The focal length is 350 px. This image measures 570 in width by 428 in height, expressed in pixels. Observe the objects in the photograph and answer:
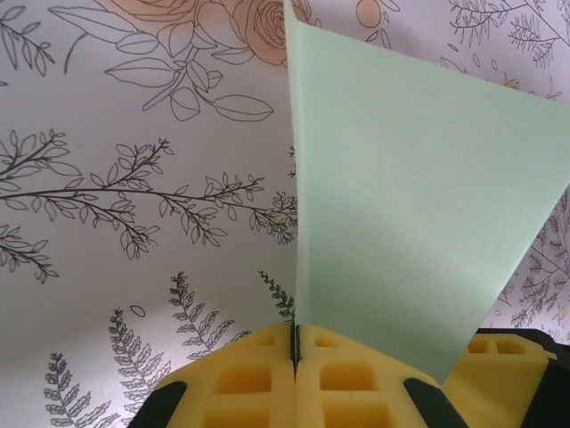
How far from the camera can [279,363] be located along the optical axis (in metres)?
0.070

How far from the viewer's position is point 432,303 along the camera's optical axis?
119 mm

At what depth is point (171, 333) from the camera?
0.354 ft

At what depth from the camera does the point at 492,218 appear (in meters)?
0.104

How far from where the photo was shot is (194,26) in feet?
0.335

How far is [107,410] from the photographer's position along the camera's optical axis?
0.101m

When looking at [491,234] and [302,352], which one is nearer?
[302,352]

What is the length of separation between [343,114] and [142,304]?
0.083 metres

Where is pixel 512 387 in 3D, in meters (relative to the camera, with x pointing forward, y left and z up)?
(0.135, -0.088, -0.068)

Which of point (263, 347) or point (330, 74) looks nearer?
point (263, 347)

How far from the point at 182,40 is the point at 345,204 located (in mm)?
70

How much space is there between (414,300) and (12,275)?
0.118 meters

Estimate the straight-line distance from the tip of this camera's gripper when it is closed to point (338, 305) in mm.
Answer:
32

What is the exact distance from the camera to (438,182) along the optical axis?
10.4cm

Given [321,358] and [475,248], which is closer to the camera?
[321,358]

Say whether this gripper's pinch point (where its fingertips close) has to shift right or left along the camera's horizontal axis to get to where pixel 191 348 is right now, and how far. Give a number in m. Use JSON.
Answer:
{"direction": "left", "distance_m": 0.033}

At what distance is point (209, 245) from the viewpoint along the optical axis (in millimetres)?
111

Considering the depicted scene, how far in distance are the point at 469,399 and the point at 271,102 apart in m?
0.142

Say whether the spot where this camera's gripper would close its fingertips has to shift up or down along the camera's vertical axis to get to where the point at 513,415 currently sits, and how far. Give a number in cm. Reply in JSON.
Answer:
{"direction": "down", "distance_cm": 4.6}

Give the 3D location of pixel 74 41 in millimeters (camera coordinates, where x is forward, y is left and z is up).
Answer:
(88, 55, 44)

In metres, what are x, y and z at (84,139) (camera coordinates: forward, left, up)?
(0.091, 0.054, 0.020)

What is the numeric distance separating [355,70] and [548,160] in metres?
0.060

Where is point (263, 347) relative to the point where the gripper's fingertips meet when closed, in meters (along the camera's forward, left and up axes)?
(-0.016, 0.007, 0.005)

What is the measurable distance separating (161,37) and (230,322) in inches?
3.57

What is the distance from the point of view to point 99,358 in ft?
0.322
